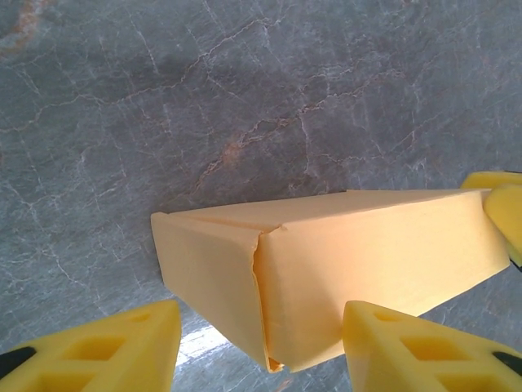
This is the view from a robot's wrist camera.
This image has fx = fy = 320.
<question>Vertically, in the tool's frame, how far is it from the tool tip's line to the light orange-tan paper box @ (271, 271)?</question>
<answer>Nudge it 12 mm up.</answer>
<question>Measured only along the gripper's pointing direction, how far away from the fingertips is the light orange-tan paper box?</question>
<answer>5 mm along the approach axis.</answer>
<question>State the lateral offset of the light orange-tan paper box with respect to the gripper tips.</question>
<answer>Roughly 3 mm right for the light orange-tan paper box.</answer>
